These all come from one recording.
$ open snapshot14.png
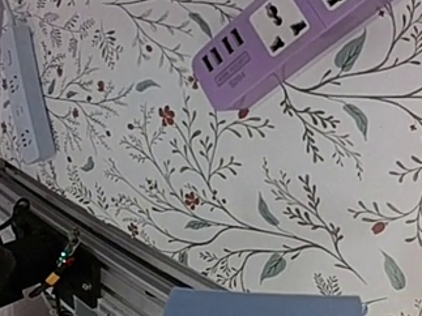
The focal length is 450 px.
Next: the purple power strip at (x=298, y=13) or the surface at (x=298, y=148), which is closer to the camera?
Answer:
the purple power strip at (x=298, y=13)
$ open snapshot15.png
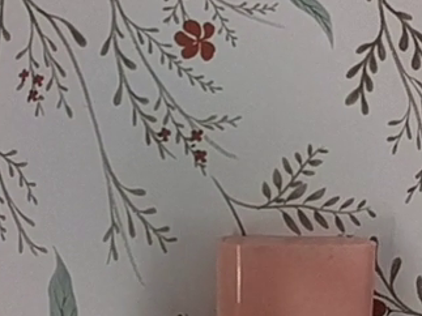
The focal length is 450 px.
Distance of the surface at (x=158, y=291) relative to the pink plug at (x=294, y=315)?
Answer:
0.047 m
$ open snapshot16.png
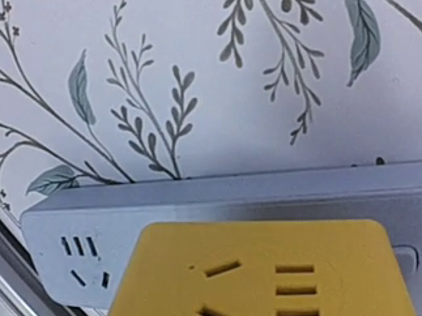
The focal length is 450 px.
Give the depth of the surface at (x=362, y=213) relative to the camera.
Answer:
0.116 m
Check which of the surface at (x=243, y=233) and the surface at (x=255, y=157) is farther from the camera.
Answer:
the surface at (x=255, y=157)
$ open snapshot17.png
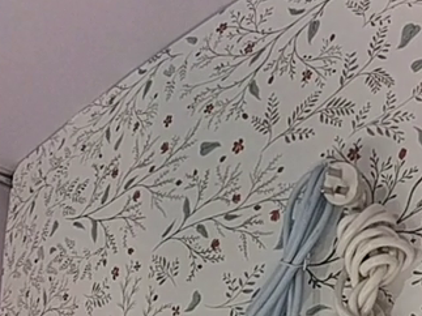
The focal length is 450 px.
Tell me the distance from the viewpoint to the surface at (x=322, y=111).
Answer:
0.431 m
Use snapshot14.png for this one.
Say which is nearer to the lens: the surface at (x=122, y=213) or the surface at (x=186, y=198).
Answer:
the surface at (x=186, y=198)
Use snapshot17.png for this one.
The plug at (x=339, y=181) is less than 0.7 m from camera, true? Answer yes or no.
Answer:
yes
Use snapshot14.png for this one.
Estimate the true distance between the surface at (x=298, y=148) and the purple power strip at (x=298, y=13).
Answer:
0.098 m
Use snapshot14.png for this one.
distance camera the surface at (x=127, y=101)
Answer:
0.425 m
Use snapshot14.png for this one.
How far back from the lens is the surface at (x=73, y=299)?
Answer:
0.554 m
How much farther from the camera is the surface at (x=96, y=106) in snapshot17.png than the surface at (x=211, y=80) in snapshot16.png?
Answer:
0.612 m
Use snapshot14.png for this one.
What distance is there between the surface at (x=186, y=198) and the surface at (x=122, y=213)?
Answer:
0.095 m
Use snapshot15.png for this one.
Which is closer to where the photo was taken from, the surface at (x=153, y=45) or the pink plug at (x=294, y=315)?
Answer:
the pink plug at (x=294, y=315)
